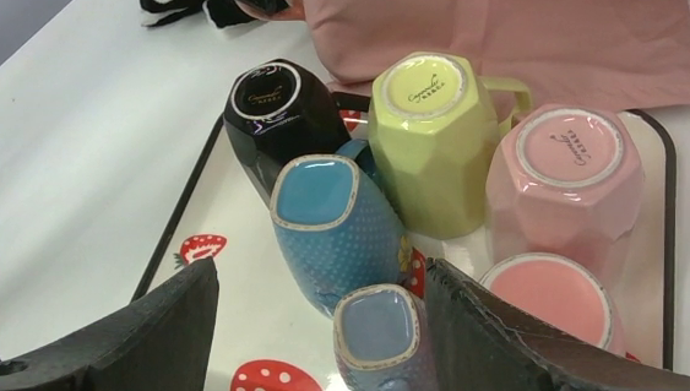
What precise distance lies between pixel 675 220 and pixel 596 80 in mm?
112

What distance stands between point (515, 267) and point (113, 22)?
58.0 cm

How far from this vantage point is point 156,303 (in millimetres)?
105

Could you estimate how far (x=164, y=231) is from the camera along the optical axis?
44.1 centimetres

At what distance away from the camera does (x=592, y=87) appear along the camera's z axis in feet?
1.26

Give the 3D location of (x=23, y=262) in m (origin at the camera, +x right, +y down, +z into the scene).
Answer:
(-0.292, 0.061, 0.466)

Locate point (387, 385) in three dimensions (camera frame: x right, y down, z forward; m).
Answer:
(0.021, 0.092, 0.254)

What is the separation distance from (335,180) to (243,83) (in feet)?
0.33

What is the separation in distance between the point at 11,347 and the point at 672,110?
0.54 m

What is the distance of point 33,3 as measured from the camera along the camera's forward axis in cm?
70.8

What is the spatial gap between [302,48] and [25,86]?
35.0 centimetres

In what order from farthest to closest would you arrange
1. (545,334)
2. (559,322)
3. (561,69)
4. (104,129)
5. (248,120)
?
(104,129)
(561,69)
(248,120)
(559,322)
(545,334)

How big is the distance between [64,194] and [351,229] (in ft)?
1.14

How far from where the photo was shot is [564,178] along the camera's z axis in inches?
9.92

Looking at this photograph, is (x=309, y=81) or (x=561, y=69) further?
(x=561, y=69)

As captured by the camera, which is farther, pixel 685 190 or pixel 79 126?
pixel 79 126

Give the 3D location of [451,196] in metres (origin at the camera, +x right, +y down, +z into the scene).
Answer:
(0.065, 0.001, 0.329)

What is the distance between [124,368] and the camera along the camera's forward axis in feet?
0.26

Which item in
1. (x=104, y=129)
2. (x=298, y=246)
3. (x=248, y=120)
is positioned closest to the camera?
(x=298, y=246)

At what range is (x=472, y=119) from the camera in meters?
0.29

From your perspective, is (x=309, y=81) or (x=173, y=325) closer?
(x=173, y=325)

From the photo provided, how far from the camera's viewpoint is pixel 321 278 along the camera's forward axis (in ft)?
1.01

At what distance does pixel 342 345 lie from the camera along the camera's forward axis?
0.26 meters
